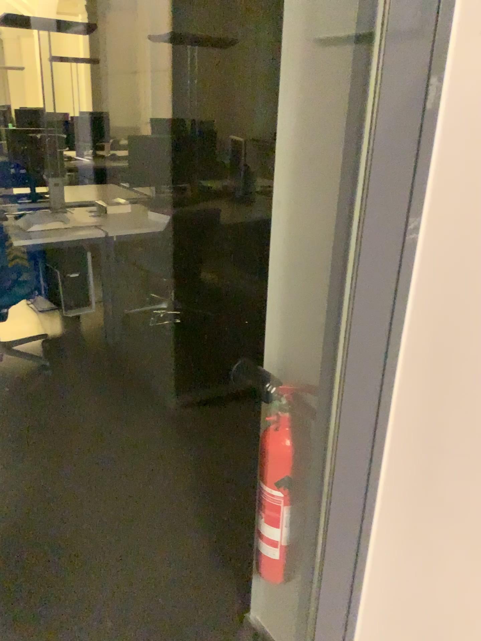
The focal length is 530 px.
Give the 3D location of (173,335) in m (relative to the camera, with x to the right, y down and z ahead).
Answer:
(-0.45, 0.15, 3.57)

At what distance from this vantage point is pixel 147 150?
152 inches

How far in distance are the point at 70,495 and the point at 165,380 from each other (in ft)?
3.32

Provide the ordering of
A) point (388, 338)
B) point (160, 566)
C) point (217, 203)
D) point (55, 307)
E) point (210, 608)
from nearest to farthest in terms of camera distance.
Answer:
point (388, 338)
point (210, 608)
point (160, 566)
point (55, 307)
point (217, 203)

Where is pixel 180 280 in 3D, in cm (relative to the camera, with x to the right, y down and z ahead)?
(-40, -22, 358)

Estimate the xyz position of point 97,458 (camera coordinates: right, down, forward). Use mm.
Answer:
(-627, 641, 2363)

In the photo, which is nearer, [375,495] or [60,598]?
[375,495]

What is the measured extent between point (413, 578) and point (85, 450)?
1764 mm

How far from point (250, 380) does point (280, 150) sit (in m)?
2.13

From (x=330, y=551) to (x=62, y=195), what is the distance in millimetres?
3648

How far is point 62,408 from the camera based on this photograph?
2.75m

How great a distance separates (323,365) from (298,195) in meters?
0.36

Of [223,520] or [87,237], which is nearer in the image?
[223,520]

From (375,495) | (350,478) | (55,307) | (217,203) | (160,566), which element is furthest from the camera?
(217,203)

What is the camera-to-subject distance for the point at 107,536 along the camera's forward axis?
1944mm

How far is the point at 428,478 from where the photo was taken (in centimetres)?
91

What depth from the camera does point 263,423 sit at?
112cm

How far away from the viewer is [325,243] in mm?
1017

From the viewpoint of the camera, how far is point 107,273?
10.8 feet

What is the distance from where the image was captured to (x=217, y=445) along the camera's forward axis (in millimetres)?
2490

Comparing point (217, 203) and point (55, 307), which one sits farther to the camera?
point (217, 203)

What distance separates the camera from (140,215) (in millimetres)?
3963

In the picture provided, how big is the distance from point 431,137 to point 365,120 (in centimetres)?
13
